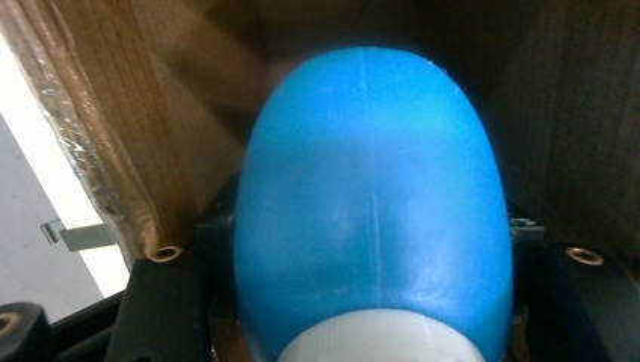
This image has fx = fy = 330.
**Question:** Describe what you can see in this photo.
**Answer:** A smooth, rounded plastic container with a ribbed lid is seen close up, in front of brown, wood-like surfaces. Black gripper parts with metal-ringed holes show along the lower edges. On the left there is a strip of clear, shiny tape or plastic, with a bright area beyond it.

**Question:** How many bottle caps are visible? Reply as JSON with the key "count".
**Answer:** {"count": 1}

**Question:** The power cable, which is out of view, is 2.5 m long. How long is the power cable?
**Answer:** The power cable is 2.5 m long.

**Question:** Depth to the point at (2, 168), please. Use inches. Roughly is fine.
**Answer:** That's 11 in.

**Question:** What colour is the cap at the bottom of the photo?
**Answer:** The cap is white.

**Question:** What's the z-distance of the point at (33, 112) from the camera? Use inches. Roughly is fine.
**Answer:** It's 9 in away.

